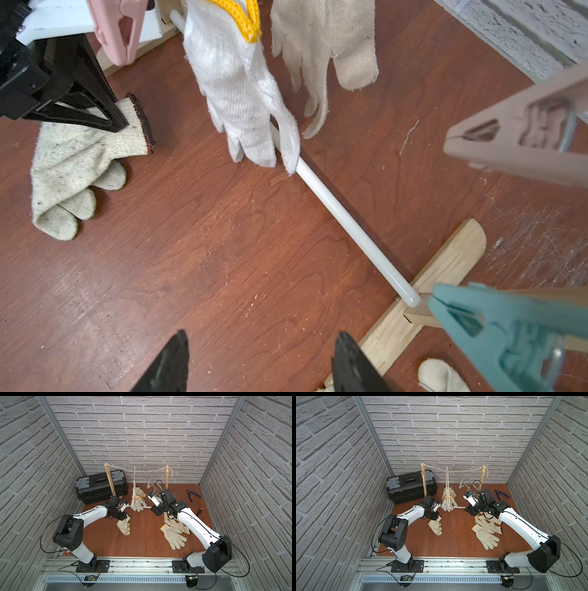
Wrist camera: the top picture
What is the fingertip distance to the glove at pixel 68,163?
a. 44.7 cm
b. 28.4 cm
b
